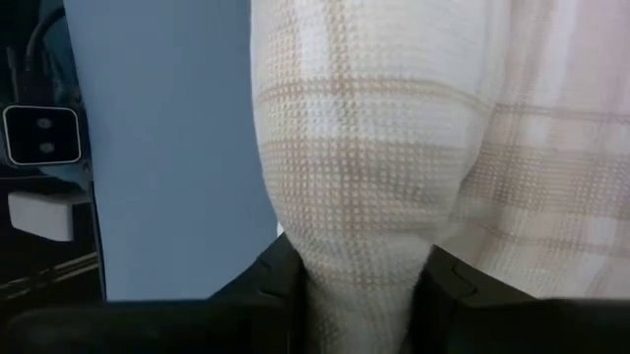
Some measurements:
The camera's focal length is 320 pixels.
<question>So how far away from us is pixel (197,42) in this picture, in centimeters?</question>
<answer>18.1 centimeters.</answer>
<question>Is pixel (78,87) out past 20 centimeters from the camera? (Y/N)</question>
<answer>Y.</answer>
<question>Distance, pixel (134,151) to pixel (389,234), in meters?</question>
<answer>0.223 meters.</answer>
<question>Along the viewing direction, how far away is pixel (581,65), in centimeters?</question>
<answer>9.9 centimeters.</answer>
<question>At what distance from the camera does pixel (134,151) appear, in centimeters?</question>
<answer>23.4 centimeters.</answer>
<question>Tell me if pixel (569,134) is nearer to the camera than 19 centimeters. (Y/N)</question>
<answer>Y.</answer>
